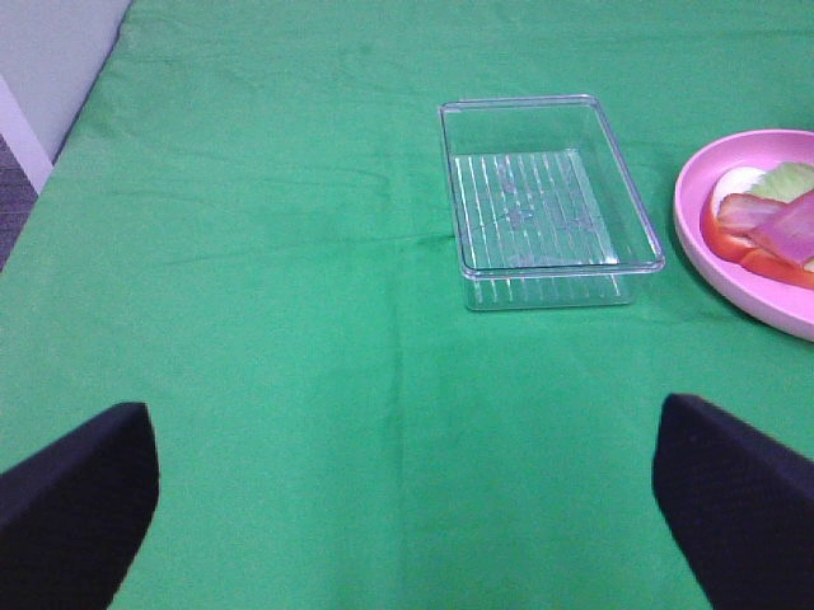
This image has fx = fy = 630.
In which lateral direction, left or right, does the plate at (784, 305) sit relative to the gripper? right
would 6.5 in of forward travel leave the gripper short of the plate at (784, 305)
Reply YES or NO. YES
